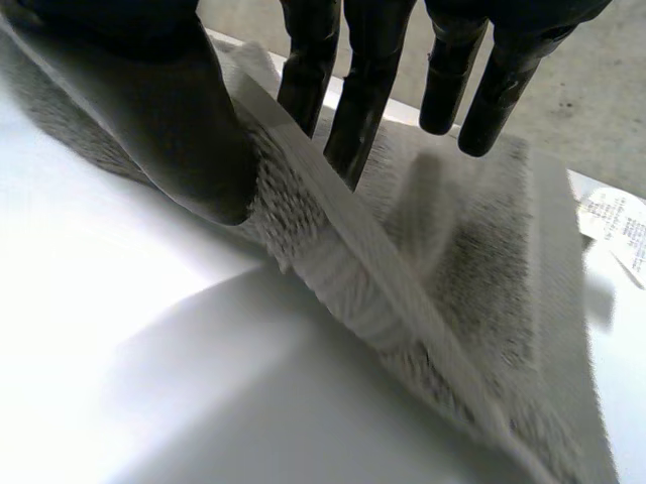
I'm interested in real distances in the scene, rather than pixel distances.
Q1. Tell me how far it is between the spot at pixel column 570, row 88 and the spot at pixel column 546, row 86.
A1. 30 millimeters

Q2. Tell me how far it is between the spot at pixel column 281, row 42 and the spot at pixel column 426, row 67.
Options: 307 millimeters | 612 millimeters
A2. 307 millimeters

Q3. Tell me how far it is between the spot at pixel column 636, row 147 and the spot at pixel column 632, row 126.
A3. 28 millimeters

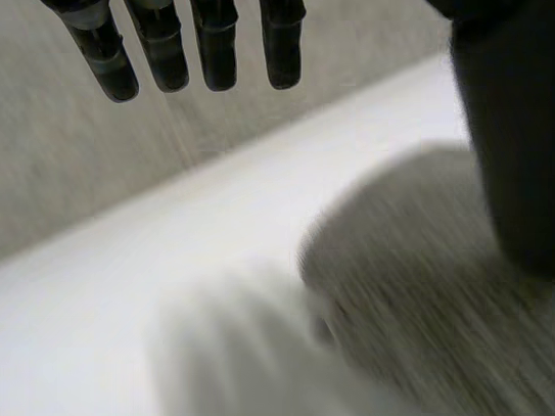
Q4. Tell me how far it is between the spot at pixel column 332, row 122 and the spot at pixel column 74, row 185.
Options: 261 millimeters | 437 millimeters
A4. 437 millimeters

Q5. Tell me how far it is between the spot at pixel column 137, row 144 and the spot at pixel column 117, row 124.
Options: 78 millimeters | 43 millimeters | 142 millimeters | 24 millimeters
A5. 43 millimeters

Q6. Tell me how far it is between the spot at pixel column 117, row 107 and the spot at pixel column 296, row 95.
Options: 214 millimeters | 144 millimeters | 317 millimeters
A6. 317 millimeters

